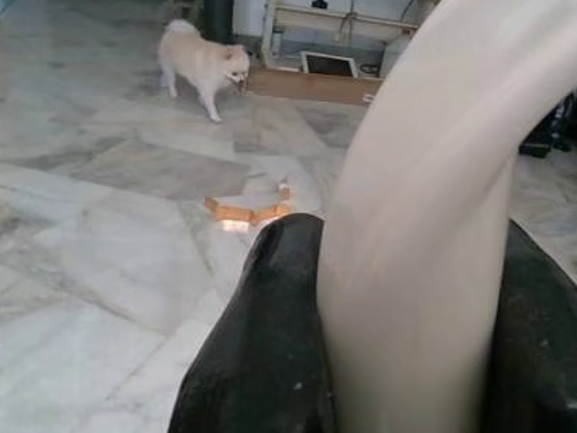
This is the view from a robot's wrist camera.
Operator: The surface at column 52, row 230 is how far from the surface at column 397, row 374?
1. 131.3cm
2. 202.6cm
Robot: 1.
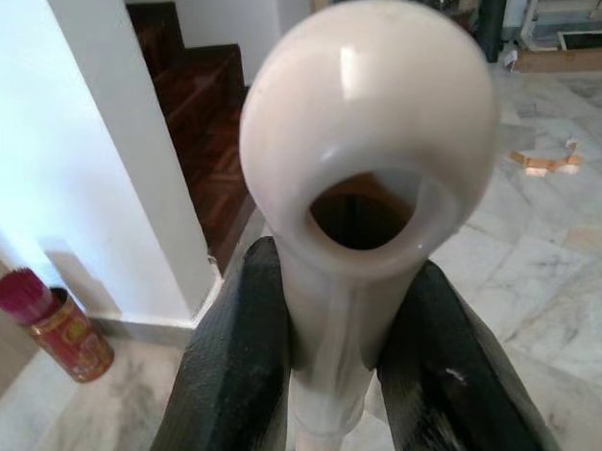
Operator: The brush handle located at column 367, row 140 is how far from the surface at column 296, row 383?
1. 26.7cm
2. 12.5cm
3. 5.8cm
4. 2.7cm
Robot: 3.
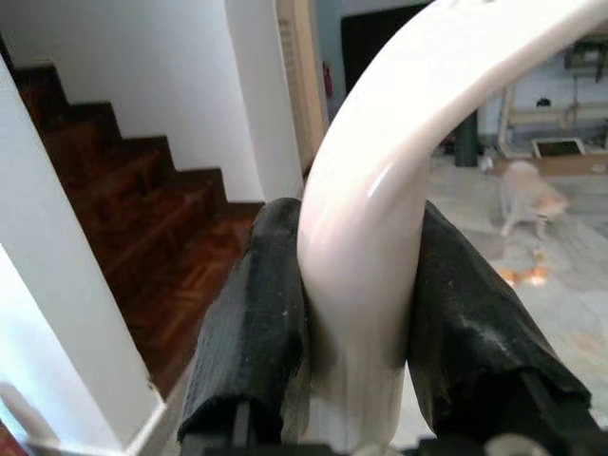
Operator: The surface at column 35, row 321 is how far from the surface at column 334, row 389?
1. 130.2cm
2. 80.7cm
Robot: 2.
